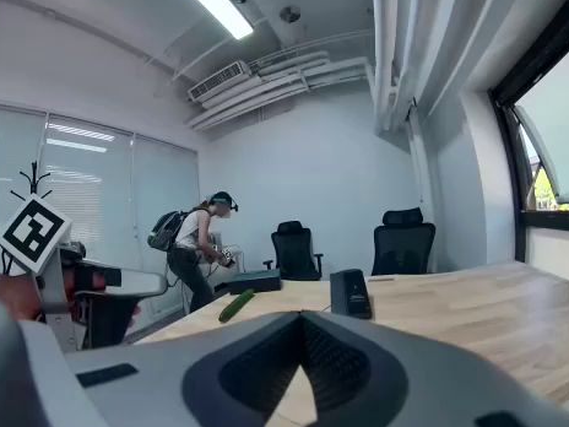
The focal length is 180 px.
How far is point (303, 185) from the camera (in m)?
2.261
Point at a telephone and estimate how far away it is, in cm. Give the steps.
Location: (348, 292)
Endpoints: (330, 294), (368, 294)
Apparent size = 368 - 330 = 38 px
True size ≈ 11.5 cm
Distance = focal length * true size / apparent size = 180 * 11.5 / 38 = 54.5 cm
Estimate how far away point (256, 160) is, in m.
2.445
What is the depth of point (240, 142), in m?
2.528
